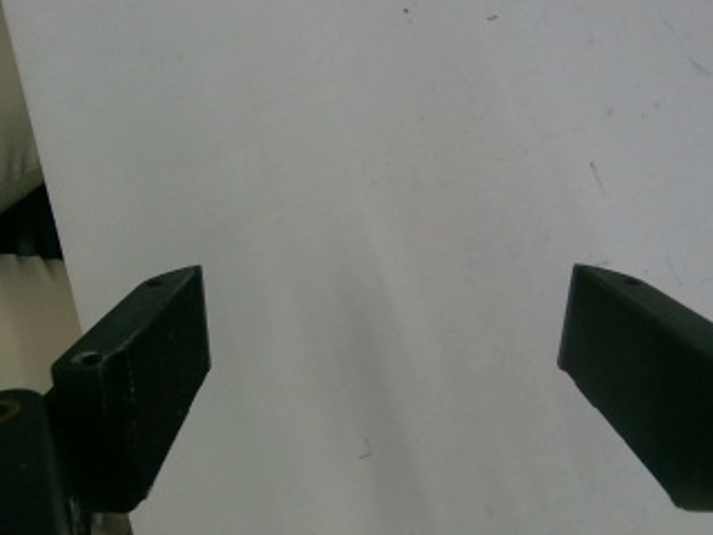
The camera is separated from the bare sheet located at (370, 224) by 21.4 centimetres.
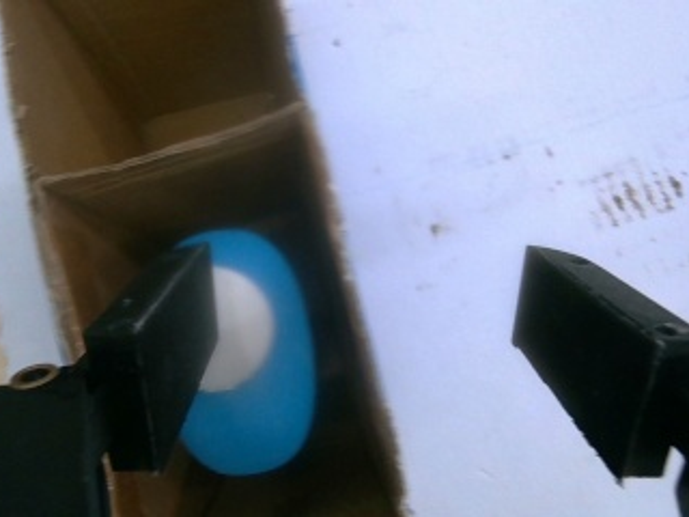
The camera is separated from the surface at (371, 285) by 32.0 centimetres.
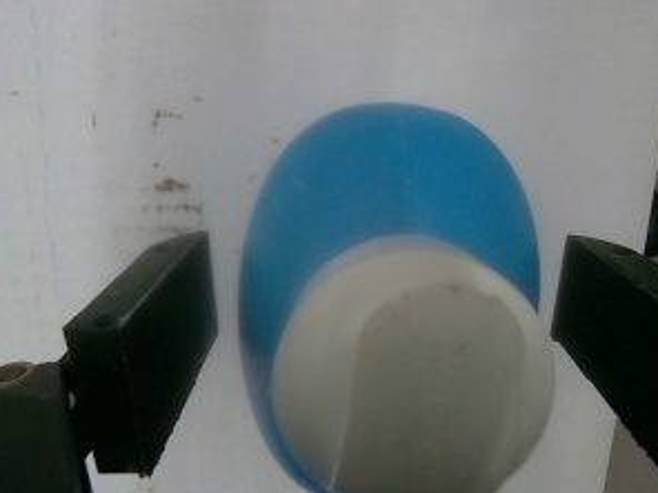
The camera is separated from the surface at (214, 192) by 23.7 centimetres.
